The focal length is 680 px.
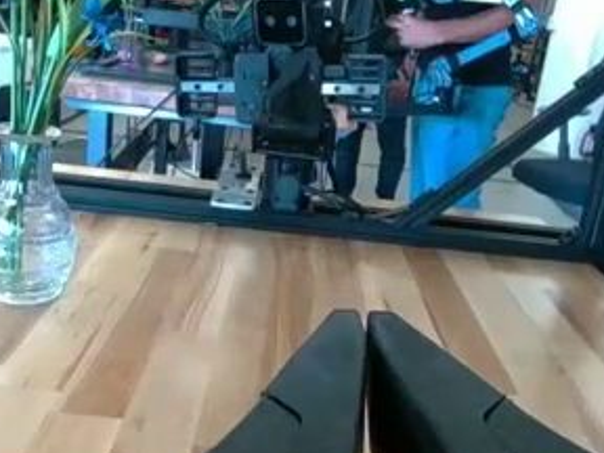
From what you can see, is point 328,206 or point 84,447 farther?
point 328,206

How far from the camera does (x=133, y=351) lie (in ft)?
1.586

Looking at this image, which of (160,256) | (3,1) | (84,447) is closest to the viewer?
(84,447)

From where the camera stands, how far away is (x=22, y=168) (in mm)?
507

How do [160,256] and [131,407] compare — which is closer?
[131,407]

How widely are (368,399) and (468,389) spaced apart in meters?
0.016

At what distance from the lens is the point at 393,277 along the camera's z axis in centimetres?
67.0

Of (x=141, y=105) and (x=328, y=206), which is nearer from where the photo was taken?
(x=328, y=206)

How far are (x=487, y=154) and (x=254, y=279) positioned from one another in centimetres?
30.7

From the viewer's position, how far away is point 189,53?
1.962 ft

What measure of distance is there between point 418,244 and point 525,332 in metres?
0.214

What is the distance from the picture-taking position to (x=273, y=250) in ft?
2.311

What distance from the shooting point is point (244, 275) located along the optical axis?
635 mm

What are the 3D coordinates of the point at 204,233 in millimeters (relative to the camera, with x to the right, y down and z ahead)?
(-104, 8, 731)

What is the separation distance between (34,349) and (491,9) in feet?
5.218

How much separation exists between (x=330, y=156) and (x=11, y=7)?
364 millimetres

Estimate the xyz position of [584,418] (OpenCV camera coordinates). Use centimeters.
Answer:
(19.3, 13.1, 46.1)

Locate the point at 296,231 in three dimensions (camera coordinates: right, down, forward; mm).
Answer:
(-6, 6, 768)

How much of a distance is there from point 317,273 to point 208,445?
11.38 inches

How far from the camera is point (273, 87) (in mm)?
566

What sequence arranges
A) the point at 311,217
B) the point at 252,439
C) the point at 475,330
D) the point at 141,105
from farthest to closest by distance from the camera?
the point at 141,105 → the point at 311,217 → the point at 475,330 → the point at 252,439

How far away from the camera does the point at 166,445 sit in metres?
0.388

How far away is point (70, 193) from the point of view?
765mm
